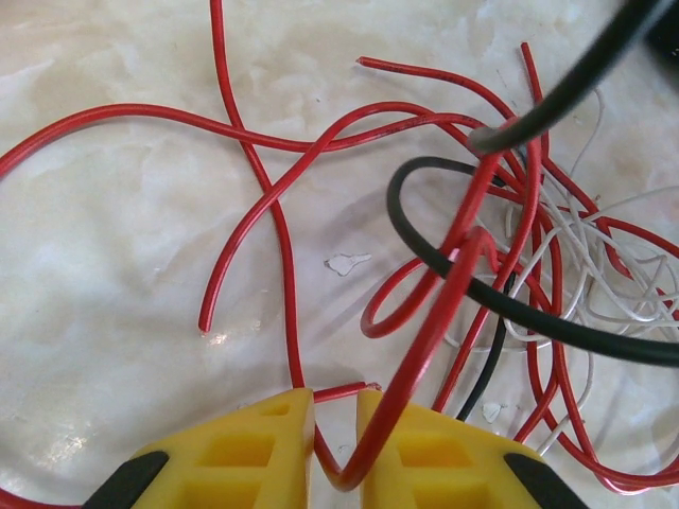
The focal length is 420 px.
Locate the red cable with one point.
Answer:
[434, 306]

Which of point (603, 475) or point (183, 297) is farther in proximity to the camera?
point (603, 475)

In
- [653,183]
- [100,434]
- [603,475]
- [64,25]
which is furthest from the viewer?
[653,183]

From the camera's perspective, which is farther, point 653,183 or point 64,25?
point 653,183

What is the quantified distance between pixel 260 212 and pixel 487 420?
0.102 m

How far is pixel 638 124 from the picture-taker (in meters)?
0.225

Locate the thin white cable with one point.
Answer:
(599, 276)

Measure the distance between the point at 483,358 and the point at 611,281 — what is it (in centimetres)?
7.5

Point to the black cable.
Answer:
(424, 252)

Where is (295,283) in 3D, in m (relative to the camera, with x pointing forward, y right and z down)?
(0.127, -0.011, 0.008)

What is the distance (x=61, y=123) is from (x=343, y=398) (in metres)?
0.109

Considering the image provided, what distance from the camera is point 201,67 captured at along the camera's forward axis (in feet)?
0.434

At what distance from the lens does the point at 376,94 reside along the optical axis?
6.21 inches

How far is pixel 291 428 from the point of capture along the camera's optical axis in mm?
72

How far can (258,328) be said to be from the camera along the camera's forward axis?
11.9 centimetres

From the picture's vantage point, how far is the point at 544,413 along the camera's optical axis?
0.147 m

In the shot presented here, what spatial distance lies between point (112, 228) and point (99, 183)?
1.3 cm

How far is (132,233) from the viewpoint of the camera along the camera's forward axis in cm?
11.2

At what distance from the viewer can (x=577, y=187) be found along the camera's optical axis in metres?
0.173

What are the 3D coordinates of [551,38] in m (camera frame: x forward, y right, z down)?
(0.213, 0.113, -0.113)
